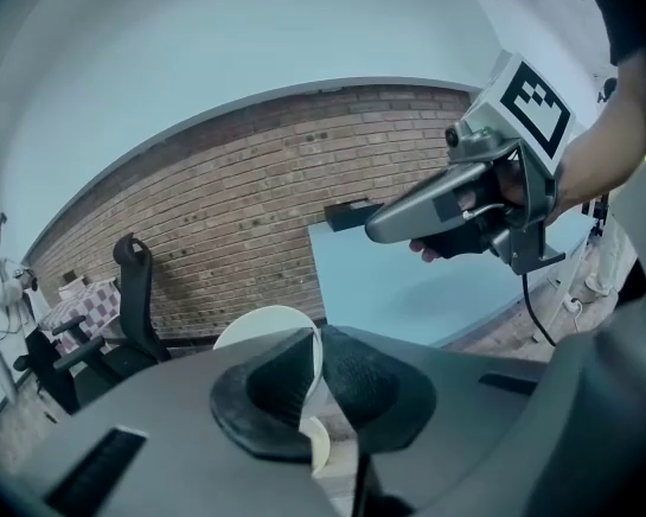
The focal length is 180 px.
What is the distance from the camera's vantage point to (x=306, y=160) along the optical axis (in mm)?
815

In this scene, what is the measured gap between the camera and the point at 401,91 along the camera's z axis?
70.0cm

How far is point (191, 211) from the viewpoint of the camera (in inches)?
32.80

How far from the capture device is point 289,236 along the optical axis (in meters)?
0.97

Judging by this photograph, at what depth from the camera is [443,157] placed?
2.896 ft

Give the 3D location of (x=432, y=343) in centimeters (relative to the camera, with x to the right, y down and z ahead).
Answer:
(16.8, 13.4, 24.6)

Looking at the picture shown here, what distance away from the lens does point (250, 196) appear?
85.1cm

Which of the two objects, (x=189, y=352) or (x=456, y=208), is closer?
(x=456, y=208)

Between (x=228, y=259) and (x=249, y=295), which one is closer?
(x=228, y=259)

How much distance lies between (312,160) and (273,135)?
0.23m

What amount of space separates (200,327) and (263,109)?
150.5 cm

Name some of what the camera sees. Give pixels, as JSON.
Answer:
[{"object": "white paper cup", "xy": [315, 444]}]

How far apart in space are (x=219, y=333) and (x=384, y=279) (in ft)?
4.35

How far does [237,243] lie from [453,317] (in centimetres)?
99.4

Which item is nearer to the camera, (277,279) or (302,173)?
(302,173)

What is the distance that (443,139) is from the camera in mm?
837

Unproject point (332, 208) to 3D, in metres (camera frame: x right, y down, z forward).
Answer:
(0.047, -0.244, 0.845)

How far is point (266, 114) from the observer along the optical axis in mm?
688
